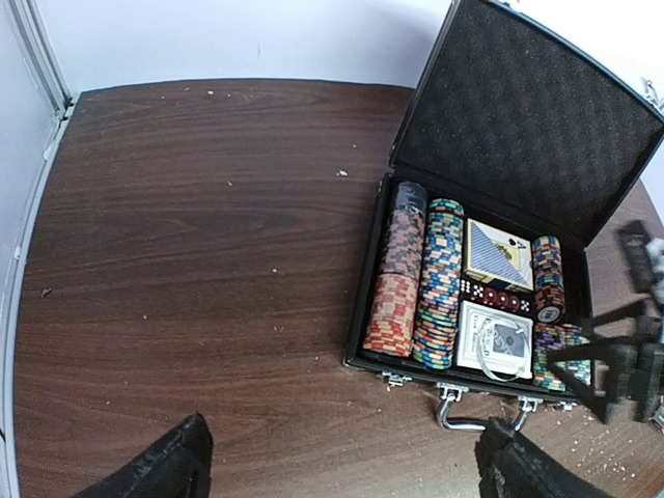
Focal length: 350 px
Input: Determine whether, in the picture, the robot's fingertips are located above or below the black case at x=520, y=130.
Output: below
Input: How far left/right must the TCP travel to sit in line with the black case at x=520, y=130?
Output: right 187 mm
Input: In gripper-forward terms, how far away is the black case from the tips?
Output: about 288 mm
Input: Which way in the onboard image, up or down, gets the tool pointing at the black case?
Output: up
